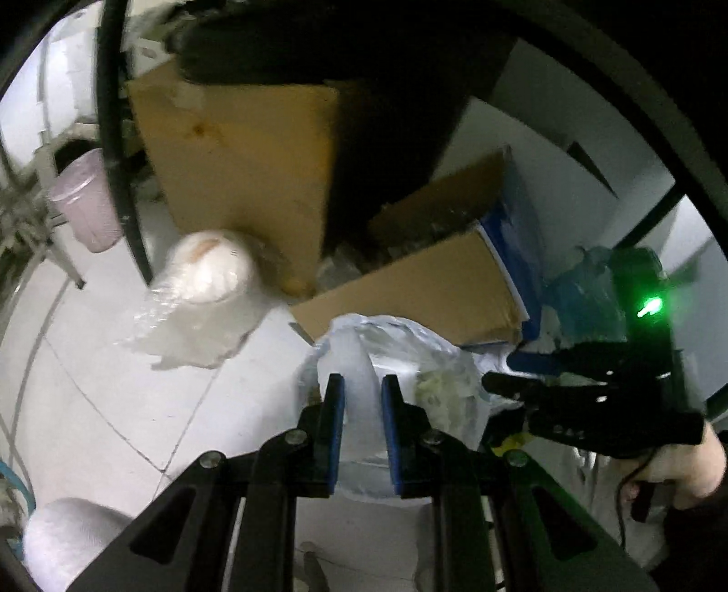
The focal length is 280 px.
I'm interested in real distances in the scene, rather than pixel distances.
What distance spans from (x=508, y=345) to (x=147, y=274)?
2.351 feet

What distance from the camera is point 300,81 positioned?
0.725ft

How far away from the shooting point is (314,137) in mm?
283

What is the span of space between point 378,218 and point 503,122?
340 mm

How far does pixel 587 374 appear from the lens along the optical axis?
15.7 cm

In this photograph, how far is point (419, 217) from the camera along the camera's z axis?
20.84 inches

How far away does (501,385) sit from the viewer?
182 mm

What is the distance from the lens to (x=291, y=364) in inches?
22.56

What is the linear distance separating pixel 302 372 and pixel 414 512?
43.3 cm

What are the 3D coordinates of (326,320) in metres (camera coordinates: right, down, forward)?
(-0.058, 0.017, 0.479)

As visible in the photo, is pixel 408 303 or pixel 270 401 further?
pixel 270 401

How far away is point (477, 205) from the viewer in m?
0.453

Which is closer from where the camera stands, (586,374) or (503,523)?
(503,523)

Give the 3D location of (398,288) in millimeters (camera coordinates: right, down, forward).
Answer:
(47, -28, 339)

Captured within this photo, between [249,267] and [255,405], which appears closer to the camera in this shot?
[249,267]

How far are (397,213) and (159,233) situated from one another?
0.682 meters

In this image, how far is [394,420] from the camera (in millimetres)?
88

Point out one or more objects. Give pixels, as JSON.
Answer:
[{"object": "floor", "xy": [113, 401]}]
